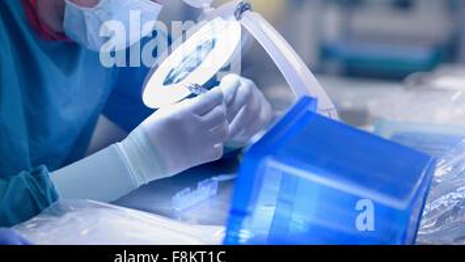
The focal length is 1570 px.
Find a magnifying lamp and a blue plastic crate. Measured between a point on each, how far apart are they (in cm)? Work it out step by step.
Magnifying lamp: at (216, 26), depth ≈ 231.9 cm
Blue plastic crate: at (328, 184), depth ≈ 200.7 cm
Gap across the image ≈ 24.7 cm
Depth gap = 231.9 - 200.7 = 31.2 cm
Straight-line distance = √(gap across the image² + depth gap²) = √(24.7² + 31.2²) = 39.8 cm
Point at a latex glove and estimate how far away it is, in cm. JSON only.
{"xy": [177, 138], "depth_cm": 227.1}
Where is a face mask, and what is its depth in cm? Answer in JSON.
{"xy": [106, 16], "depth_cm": 241.6}
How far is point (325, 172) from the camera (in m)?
2.005
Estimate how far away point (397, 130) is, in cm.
268.0
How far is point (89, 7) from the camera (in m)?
2.415
